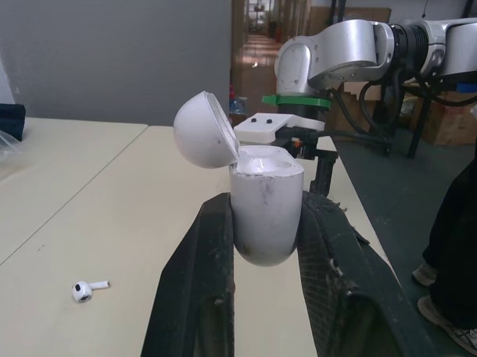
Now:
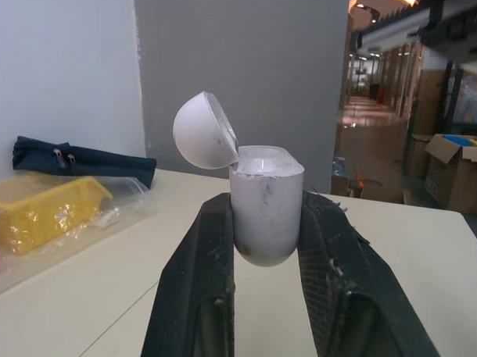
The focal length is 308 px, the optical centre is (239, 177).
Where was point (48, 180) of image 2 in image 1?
out of view
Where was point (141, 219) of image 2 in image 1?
[11, 175]
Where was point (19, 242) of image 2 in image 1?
out of view
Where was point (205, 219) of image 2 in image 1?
on the gripper
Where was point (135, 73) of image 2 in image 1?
out of view
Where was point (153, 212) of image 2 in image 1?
[28, 166]
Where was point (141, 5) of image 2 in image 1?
out of view
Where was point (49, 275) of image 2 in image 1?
out of view
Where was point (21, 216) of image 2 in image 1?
out of view
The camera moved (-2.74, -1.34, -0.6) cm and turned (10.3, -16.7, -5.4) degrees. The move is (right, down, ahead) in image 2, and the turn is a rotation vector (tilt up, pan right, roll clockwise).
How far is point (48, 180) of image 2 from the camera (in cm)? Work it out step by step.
Same point in image 1: out of view, so can't triangulate
Depth ≈ 53.1 cm
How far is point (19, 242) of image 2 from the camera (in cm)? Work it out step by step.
Same point in image 1: out of view, so can't triangulate
Depth ≈ 38.9 cm
